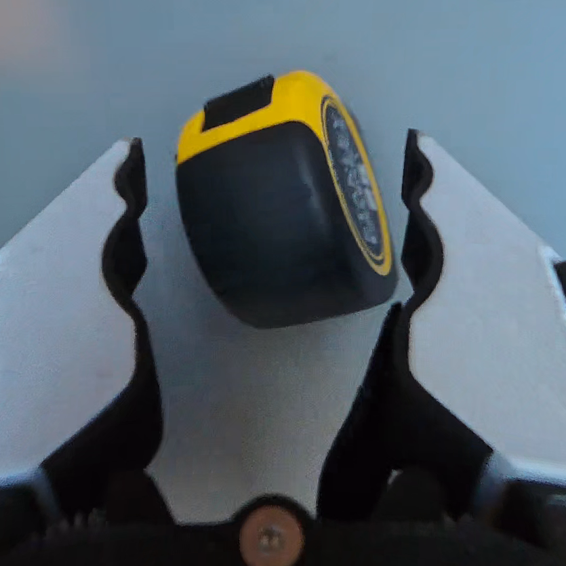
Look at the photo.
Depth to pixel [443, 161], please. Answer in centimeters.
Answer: 11.5
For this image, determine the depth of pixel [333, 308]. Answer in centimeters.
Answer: 17.0
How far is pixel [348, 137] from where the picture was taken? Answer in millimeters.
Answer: 181
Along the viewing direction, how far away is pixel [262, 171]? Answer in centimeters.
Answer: 15.1
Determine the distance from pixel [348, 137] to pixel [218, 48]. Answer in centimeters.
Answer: 10.5
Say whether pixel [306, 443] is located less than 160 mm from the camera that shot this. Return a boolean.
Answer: False
